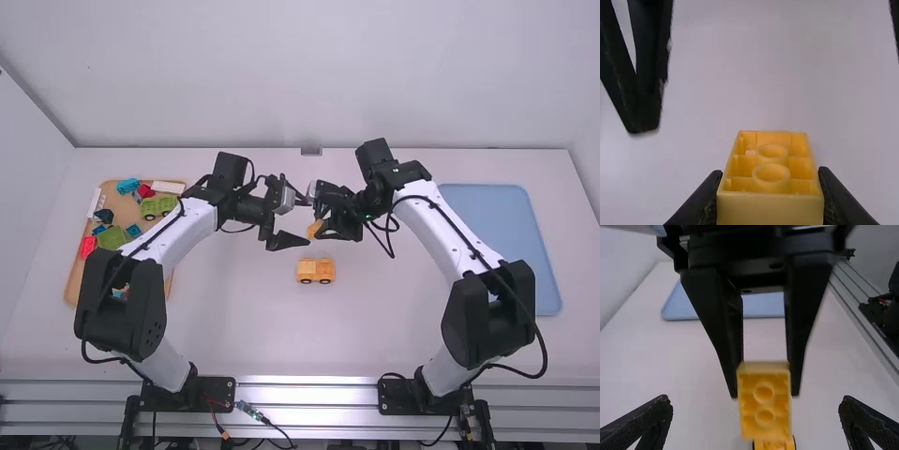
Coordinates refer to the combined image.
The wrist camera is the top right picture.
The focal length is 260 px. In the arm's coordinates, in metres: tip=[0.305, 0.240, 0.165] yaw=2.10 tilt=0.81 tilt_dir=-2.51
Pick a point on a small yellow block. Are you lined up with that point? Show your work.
Small yellow block: pixel (770, 217)
Going straight down, the gripper lands at: (771, 183)
Error right in the picture ≈ 0.002 m
Error up in the picture ≈ -0.009 m
Picture right, in the arm's axes = (cos(yaw), sin(yaw)) = (cos(2.10), sin(2.10)) = (-0.505, 0.863)
Picture up, in the arm's axes = (-sin(yaw), cos(yaw)) = (-0.863, -0.505)
Move = error right × picture right + error up × picture up = 0.002 × (-0.505, 0.863) + (-0.009) × (-0.863, -0.505) = (0.007, 0.006) m
Target = tip + move = (0.305, 0.240) + (0.007, 0.006) = (0.312, 0.246) m
Length of the move = √(0.007² + 0.006²) = 0.009 m
Lined up (within 0.02 m)? 0.009 < 0.02, so yes
